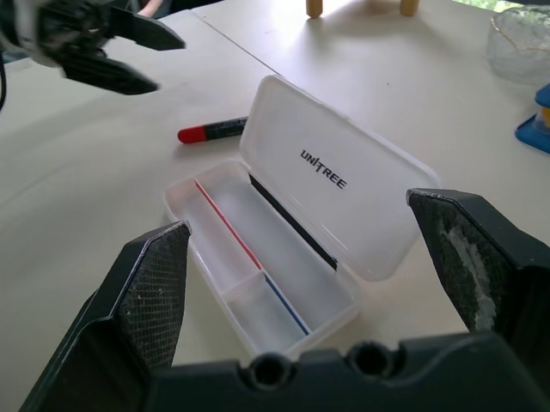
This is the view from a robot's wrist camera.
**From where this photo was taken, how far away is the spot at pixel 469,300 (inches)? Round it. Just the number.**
3

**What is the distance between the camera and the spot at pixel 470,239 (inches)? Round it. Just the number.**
3

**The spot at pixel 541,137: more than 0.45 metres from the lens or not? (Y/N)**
N.

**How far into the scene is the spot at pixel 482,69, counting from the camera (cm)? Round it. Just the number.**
48

